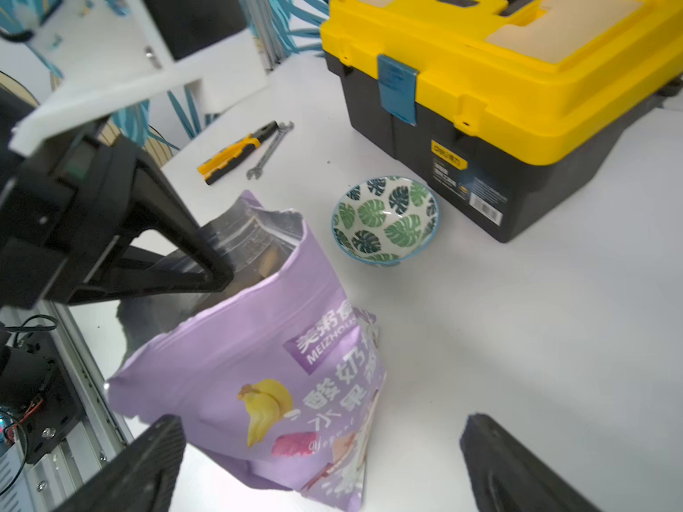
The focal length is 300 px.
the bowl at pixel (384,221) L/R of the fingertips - right
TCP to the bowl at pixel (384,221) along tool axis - 316 mm
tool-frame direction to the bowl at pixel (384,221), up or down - down
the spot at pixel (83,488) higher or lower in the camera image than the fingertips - lower
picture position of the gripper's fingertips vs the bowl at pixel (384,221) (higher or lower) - lower
